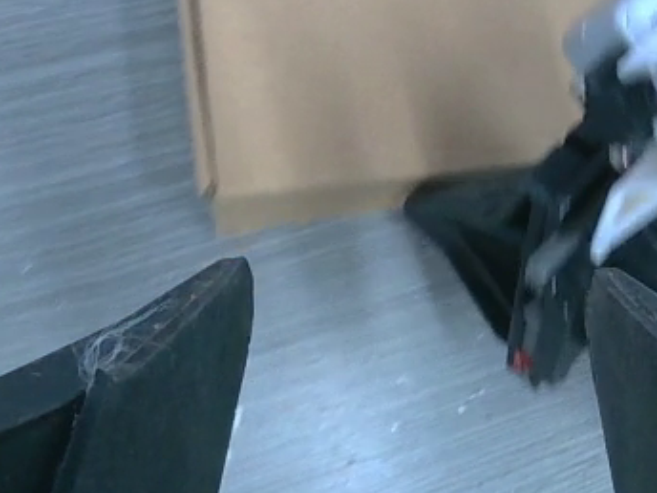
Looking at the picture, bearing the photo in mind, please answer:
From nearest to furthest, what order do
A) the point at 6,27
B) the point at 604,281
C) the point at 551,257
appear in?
the point at 604,281 < the point at 551,257 < the point at 6,27

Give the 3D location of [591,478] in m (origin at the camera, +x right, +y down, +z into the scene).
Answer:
(0.134, 0.118, 0.376)

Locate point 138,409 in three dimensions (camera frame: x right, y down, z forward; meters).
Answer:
(-0.023, 0.020, 0.098)

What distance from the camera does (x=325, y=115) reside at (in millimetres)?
302

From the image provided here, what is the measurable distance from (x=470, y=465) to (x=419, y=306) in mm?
82

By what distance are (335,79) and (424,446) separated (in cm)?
18.2

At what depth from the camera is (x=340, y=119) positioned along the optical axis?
0.303m

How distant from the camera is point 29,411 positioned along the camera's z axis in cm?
8.1

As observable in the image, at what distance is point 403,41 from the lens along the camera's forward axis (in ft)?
1.006

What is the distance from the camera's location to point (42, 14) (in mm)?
352

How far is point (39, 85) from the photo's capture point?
1.154 feet

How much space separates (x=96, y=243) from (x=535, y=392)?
0.223 m

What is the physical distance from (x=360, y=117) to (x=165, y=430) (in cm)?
21.4

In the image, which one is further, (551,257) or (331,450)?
(331,450)

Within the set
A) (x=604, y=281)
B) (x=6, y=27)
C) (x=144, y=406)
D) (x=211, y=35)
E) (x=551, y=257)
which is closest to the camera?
(x=144, y=406)

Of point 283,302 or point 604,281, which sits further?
point 283,302

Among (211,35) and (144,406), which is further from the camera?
(211,35)

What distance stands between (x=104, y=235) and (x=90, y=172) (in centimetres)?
2.9

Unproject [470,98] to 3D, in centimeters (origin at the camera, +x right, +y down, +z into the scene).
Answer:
(6.0, -6.3, 31.0)

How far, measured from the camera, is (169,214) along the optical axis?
0.357 meters

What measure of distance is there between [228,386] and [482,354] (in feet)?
0.825

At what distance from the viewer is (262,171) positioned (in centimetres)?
29.8

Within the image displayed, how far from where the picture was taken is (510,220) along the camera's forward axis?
26.4 cm
